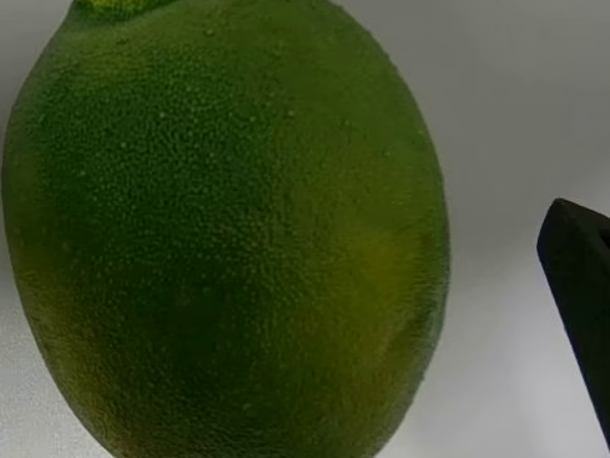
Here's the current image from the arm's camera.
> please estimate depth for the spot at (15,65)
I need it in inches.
Its depth is about 5.9 in.
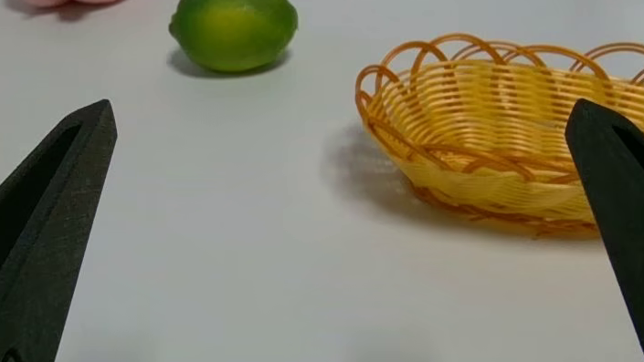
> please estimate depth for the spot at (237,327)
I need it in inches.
Its depth is about 10.1 in.
